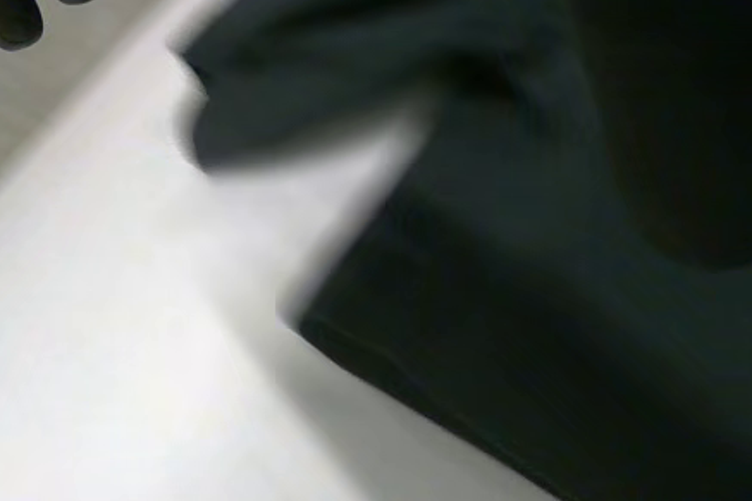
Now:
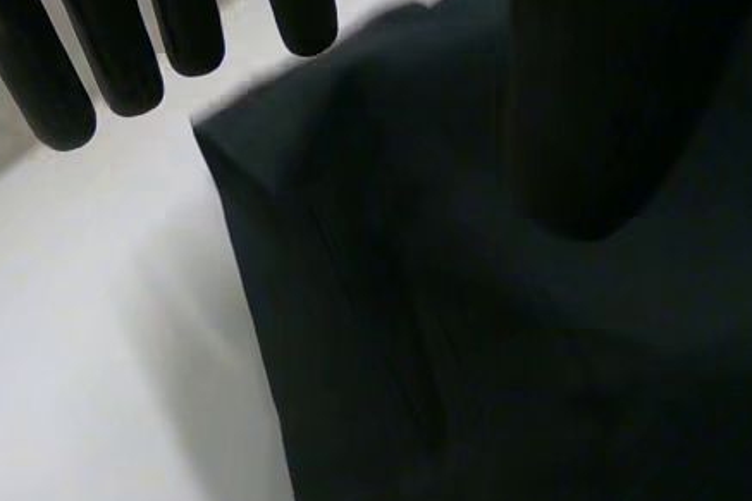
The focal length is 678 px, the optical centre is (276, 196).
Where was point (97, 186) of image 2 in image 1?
[81, 158]
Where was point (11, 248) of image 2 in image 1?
[30, 209]
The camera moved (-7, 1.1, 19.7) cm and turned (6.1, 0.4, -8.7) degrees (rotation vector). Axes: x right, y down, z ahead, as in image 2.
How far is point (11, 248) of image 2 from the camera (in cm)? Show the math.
Same point in image 1: (30, 209)
Lens distortion: small
Without the rotation = (30, 209) rotated by (-6.1, -0.4, 8.7) degrees = (19, 243)
Shift in x = 19 − 11 = 8 px, too small to triangulate
Estimated depth ≈ 43.4 cm
